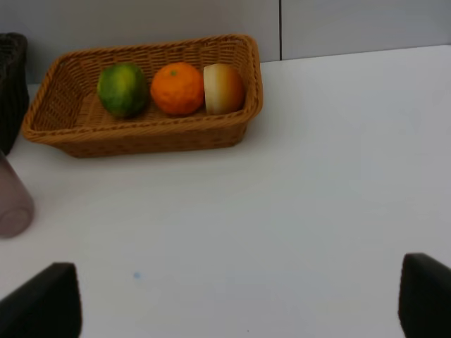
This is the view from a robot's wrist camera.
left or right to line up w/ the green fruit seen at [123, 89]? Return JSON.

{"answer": "left"}

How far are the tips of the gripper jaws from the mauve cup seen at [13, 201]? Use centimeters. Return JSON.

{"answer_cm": 35.9}

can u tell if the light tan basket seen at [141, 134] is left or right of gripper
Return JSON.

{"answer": "left"}

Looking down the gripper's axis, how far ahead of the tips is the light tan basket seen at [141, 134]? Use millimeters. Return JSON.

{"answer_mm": 324}

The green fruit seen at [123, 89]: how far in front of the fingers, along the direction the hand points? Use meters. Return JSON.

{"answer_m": 0.397}

